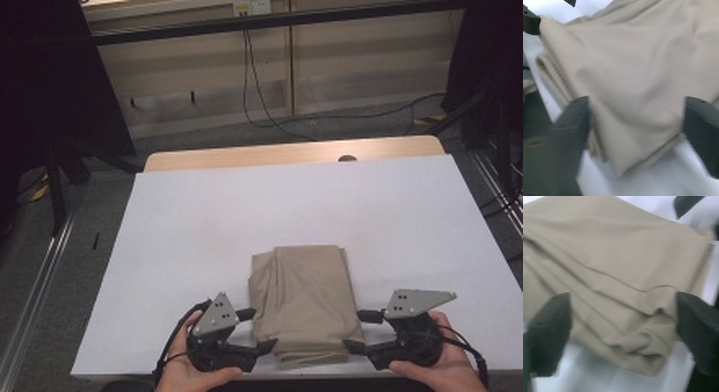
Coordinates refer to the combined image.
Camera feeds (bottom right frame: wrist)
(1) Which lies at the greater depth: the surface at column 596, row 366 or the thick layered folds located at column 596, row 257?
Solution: The thick layered folds located at column 596, row 257.
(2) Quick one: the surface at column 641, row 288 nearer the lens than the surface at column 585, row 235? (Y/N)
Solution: Y.
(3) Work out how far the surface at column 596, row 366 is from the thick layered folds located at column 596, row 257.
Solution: 0.101 metres.
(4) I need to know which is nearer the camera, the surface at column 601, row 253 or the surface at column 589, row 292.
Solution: The surface at column 589, row 292.
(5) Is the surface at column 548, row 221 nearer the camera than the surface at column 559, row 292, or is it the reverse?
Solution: The surface at column 559, row 292.
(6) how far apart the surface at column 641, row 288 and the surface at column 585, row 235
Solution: 0.087 metres.
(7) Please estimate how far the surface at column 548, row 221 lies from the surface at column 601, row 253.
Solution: 0.069 metres.
